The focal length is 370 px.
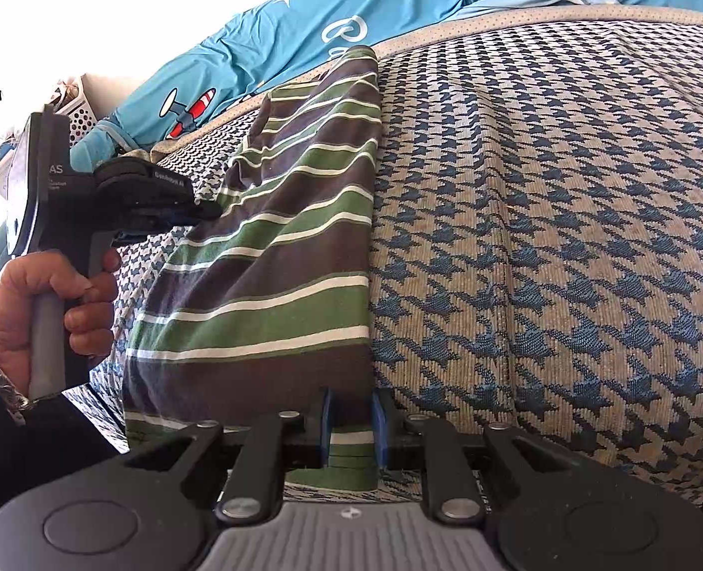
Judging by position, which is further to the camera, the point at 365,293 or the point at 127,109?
the point at 127,109

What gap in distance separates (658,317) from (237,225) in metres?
0.280

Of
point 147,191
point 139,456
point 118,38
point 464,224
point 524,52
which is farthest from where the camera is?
point 118,38

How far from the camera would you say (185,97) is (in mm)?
635

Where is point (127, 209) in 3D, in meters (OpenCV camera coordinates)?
(-0.157, -0.056, 0.225)

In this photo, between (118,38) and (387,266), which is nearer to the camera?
(387,266)

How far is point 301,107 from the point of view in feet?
1.335

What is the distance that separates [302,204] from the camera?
0.873ft

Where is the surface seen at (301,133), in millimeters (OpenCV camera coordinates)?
(-51, -158, 362)

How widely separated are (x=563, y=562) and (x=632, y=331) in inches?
4.74

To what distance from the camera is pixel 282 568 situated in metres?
0.041

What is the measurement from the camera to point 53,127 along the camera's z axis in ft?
0.563

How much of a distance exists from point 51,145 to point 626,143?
372 mm

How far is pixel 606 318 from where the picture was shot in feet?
0.422

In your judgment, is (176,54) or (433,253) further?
(176,54)

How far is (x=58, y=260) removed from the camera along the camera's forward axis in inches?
6.82

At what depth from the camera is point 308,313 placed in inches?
7.50

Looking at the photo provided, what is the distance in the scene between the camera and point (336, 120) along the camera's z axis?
0.312 meters

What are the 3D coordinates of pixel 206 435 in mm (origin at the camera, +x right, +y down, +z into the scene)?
(-36, 36, 81)

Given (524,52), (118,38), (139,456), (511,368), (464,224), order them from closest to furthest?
1. (139,456)
2. (511,368)
3. (464,224)
4. (524,52)
5. (118,38)

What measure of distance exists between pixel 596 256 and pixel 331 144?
0.223 metres

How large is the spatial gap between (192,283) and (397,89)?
295 mm

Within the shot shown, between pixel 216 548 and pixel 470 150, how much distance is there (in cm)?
26.4
